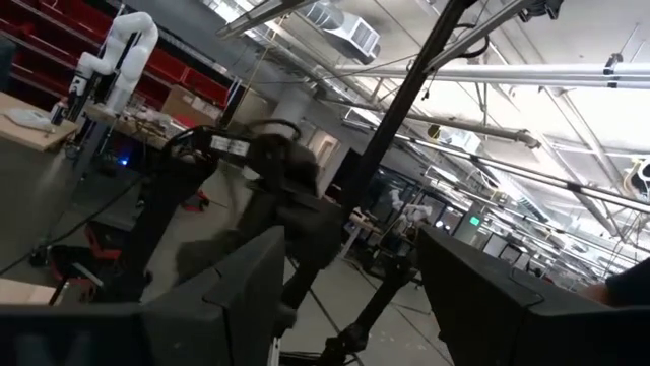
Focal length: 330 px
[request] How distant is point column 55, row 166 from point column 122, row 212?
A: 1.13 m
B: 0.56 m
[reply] A
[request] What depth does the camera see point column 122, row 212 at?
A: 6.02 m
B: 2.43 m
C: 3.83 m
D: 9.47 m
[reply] B
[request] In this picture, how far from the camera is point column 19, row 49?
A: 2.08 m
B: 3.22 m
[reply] B
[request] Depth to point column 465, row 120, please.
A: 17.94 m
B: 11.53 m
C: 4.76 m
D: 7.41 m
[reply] C
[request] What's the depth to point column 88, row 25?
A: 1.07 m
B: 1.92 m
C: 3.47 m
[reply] C
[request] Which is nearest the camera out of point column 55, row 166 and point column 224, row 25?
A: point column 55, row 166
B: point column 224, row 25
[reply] A
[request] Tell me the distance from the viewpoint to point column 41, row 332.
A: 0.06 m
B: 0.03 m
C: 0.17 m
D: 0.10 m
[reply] B
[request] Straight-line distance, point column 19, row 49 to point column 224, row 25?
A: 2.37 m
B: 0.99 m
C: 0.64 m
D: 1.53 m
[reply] A
